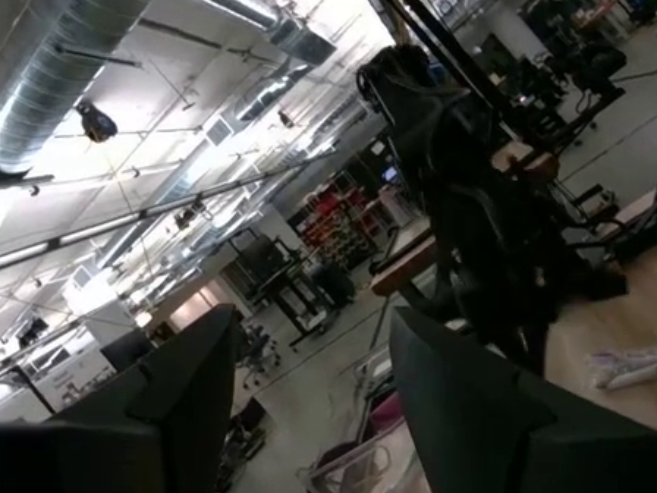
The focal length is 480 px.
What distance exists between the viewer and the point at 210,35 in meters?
4.516

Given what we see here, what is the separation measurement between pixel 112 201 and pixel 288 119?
2355 millimetres

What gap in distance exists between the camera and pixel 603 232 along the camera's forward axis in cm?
79.4

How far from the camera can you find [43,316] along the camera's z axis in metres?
5.049

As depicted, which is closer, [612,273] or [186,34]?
[612,273]

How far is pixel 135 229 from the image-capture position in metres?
5.613

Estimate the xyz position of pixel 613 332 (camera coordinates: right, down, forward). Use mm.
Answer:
(330, 100, 585)

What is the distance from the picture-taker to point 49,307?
202.29 inches

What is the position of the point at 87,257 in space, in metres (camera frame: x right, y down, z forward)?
(-2.883, 0.130, 5.409)

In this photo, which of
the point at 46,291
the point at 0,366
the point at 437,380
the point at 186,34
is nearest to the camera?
the point at 437,380

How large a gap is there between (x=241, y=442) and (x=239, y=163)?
326.5 centimetres

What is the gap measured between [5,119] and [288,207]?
137.23 inches

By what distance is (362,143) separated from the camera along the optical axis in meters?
5.923

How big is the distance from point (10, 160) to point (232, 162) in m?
3.029

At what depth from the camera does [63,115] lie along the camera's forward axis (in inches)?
117.93

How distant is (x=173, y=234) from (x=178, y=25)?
2.489 meters

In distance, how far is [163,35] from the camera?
3.942 m

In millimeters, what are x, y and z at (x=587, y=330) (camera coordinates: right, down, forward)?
(323, 106, 627)

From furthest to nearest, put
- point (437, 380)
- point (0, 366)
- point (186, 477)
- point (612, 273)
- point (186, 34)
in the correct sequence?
point (0, 366)
point (186, 34)
point (612, 273)
point (437, 380)
point (186, 477)

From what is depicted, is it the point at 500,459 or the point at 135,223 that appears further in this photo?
the point at 135,223

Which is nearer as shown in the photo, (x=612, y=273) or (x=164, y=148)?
(x=612, y=273)

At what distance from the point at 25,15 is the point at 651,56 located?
15.949 ft

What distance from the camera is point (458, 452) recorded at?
3.05 inches
